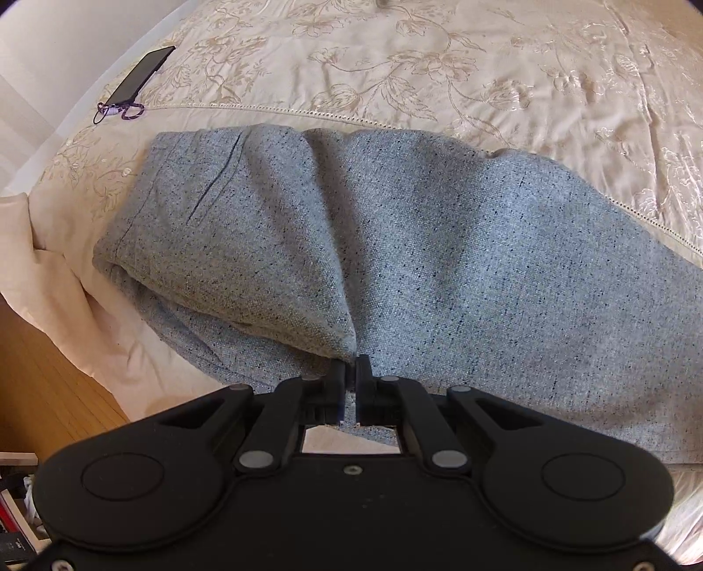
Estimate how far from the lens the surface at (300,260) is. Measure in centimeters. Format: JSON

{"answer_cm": 19.7}

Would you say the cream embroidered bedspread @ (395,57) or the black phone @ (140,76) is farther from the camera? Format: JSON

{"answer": "black phone"}

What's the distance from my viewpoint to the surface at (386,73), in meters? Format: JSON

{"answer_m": 0.287}

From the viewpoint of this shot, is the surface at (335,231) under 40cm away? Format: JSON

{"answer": true}

